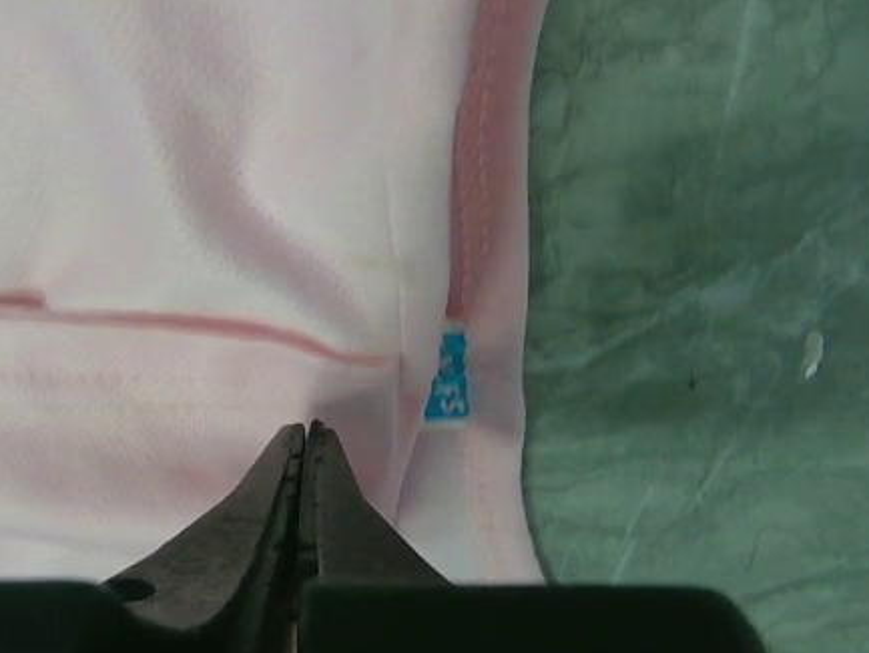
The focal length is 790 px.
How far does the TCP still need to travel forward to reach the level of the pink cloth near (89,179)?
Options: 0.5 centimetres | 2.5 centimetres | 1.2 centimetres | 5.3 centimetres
2.5 centimetres
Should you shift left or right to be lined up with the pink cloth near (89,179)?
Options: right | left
left
